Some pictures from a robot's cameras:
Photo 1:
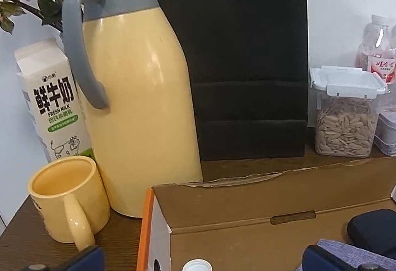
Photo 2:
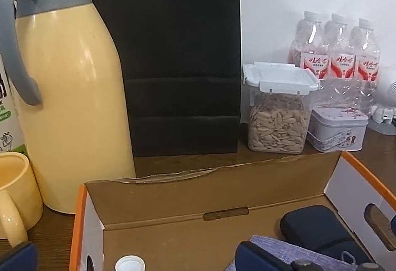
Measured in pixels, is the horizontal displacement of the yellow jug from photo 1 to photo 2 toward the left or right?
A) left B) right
A
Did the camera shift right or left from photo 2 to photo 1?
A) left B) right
A
